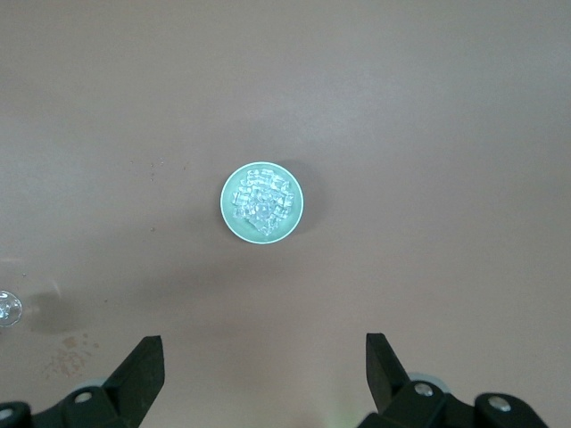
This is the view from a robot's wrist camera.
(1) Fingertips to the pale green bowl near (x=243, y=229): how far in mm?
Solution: Approximately 425 millimeters.
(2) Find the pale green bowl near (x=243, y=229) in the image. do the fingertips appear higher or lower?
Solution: Lower.
